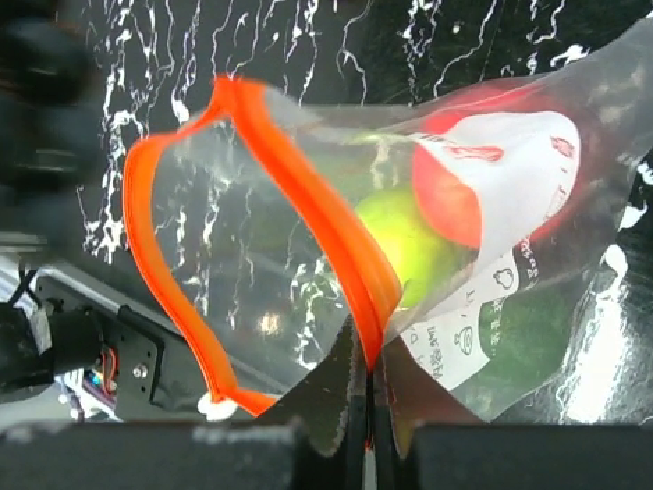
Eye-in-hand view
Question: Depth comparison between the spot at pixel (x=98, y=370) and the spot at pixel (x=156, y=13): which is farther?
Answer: The spot at pixel (x=98, y=370).

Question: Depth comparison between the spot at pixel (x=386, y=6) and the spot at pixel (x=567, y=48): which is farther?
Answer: The spot at pixel (x=386, y=6).

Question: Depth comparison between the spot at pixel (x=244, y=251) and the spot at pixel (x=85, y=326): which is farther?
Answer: The spot at pixel (x=85, y=326).

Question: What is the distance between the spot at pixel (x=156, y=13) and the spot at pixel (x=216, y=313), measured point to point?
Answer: 285 mm.

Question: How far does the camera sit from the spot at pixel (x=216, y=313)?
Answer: 521 mm.

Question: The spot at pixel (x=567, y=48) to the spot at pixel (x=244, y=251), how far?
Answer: 305 mm.

